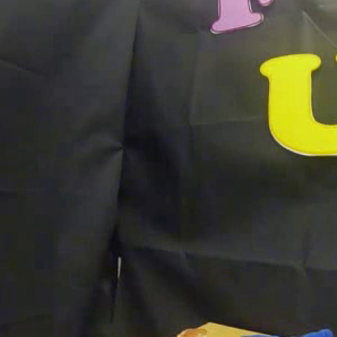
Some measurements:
> Compute the depth of the surface at 269,128 in camera coordinates.
[A] 33.2 inches
[B] 64.2 inches
[C] 8.9 inches
[D] 17.2 inches
A
> Is the surface at 120,326 at less than 20 inches from the camera?
[A] No
[B] Yes
A
> Of the surface at 7,89 and the surface at 90,96, is the latter farther from the camera?
[A] No
[B] Yes
B
> Is the surface at 318,313 less than 10 inches away from where the picture was taken?
[A] No
[B] Yes
A
> What's the camera's distance to the surface at 172,228?
[A] 37.7 inches
[B] 17.4 inches
A
> At what distance from the camera does the surface at 221,113 appear?
[A] 21.3 inches
[B] 64.3 inches
[C] 37.0 inches
C
